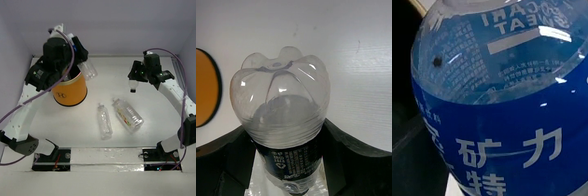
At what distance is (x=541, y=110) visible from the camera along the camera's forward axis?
0.088 m

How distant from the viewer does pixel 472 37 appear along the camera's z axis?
9.3 cm

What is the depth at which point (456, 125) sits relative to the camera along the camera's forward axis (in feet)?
0.316

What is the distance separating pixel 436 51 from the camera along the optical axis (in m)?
0.098

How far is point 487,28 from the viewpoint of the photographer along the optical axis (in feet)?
0.304

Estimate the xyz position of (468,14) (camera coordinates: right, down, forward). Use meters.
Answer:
(-0.006, -0.022, 0.096)

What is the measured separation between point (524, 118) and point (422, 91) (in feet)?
0.095

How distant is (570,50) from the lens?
0.090 metres

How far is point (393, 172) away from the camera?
8.5cm

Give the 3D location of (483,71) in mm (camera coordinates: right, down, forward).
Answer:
(-1, -7, 90)

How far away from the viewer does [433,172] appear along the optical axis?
0.097 m

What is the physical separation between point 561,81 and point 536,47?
10 millimetres

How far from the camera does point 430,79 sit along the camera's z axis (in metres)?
0.097

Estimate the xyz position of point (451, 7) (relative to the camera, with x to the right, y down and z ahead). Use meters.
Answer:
(-0.010, -0.025, 0.100)
